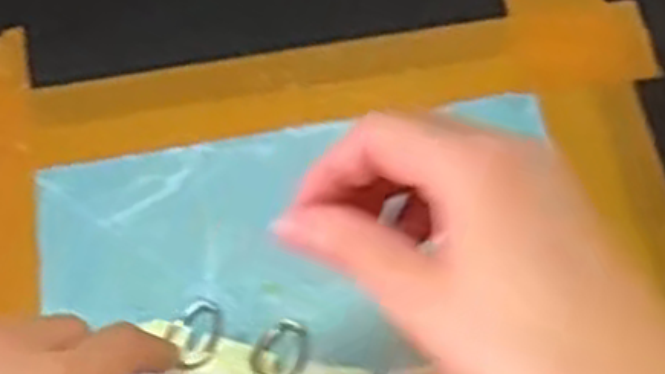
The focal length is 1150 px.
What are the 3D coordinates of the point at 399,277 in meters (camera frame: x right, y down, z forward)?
(0.019, 0.025, 0.321)

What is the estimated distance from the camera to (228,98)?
0.488 m

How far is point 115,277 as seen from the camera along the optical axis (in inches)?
17.50

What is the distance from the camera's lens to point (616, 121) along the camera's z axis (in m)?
0.474

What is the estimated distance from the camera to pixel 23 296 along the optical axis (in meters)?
0.443

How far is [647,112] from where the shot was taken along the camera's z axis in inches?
18.87

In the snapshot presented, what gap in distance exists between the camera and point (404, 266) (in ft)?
1.057

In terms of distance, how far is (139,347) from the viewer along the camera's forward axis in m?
0.365

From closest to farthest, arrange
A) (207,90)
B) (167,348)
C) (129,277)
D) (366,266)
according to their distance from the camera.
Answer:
(366,266), (167,348), (129,277), (207,90)

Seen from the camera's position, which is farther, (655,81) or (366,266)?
(655,81)

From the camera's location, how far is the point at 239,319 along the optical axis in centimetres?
43.3

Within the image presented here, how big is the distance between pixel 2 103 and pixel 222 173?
105 millimetres

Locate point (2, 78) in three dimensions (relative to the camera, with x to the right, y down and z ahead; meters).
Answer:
(-0.144, -0.047, 0.495)

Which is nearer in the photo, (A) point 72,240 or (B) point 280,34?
(A) point 72,240

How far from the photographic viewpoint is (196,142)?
0.477 m

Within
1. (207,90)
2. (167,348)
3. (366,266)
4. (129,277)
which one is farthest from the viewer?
(207,90)

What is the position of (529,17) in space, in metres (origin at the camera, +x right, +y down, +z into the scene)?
(0.087, -0.075, 0.505)

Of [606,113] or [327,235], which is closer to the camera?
[327,235]

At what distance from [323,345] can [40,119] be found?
16.1 cm

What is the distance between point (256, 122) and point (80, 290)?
3.98 inches

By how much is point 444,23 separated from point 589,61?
0.215 feet

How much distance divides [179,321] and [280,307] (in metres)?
0.038
